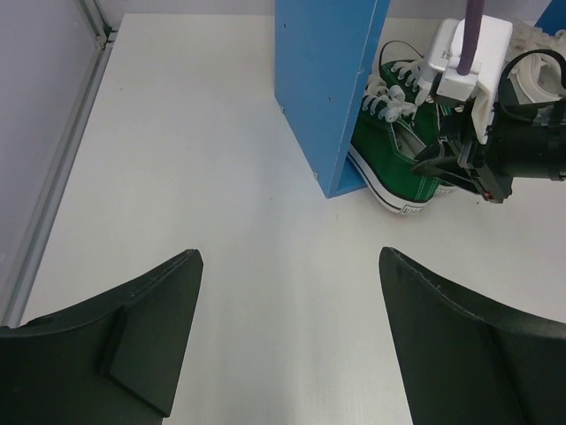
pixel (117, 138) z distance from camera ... 488 mm
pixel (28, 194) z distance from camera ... 444 mm
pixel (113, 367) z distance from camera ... 76 mm
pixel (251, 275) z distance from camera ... 396 mm
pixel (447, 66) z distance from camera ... 213 mm
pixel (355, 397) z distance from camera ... 338 mm
